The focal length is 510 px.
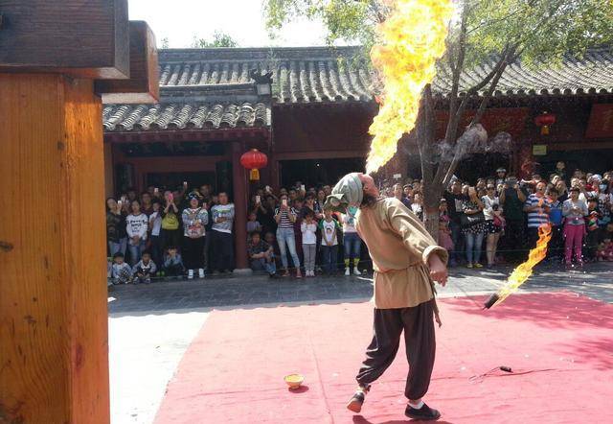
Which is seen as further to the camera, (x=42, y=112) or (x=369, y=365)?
(x=369, y=365)

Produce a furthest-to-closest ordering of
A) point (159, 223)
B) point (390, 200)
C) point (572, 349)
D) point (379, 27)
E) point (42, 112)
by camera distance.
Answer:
point (159, 223), point (379, 27), point (572, 349), point (390, 200), point (42, 112)

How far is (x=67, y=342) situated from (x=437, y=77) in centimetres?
1139

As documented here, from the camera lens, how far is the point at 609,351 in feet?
15.0

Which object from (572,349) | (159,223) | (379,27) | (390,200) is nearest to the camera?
(390,200)

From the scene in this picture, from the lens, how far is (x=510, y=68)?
13039mm

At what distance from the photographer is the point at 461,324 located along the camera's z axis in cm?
571

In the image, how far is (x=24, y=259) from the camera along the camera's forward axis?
1.37m

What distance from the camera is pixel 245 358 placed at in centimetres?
479

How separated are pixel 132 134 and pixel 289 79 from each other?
5.02 meters

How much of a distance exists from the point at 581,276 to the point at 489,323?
4099 millimetres

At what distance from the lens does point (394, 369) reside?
4.36m

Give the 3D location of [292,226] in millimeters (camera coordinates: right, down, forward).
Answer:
(-275, 293, 9992)

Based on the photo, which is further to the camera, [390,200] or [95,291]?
[390,200]

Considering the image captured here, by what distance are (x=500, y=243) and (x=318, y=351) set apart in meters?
7.20

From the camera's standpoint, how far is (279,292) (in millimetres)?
8422

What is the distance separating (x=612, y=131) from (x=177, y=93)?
33.4 ft

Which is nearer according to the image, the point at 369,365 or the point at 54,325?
the point at 54,325

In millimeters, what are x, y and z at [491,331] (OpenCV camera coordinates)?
(1978, 1273, 5395)

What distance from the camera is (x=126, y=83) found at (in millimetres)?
1688

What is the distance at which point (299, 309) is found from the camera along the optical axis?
6879 millimetres

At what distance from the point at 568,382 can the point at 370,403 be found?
1.56 meters

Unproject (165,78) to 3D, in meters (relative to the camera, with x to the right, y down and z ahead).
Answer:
(-3.77, -3.56, 13.48)
